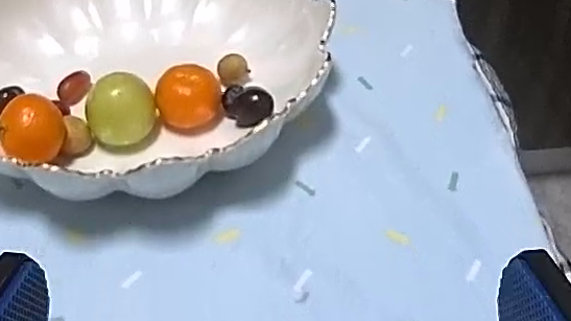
**Suppose another picture is butted against this photo's left edge. Is the white scalloped bowl at pixel (126, 4) nearer that shared border than the opposite edge?
A) no
B) yes**
B

**Does dragging the green round fruit at pixel (120, 112) rightward take it away from the middle of the image?
A) no
B) yes**
A

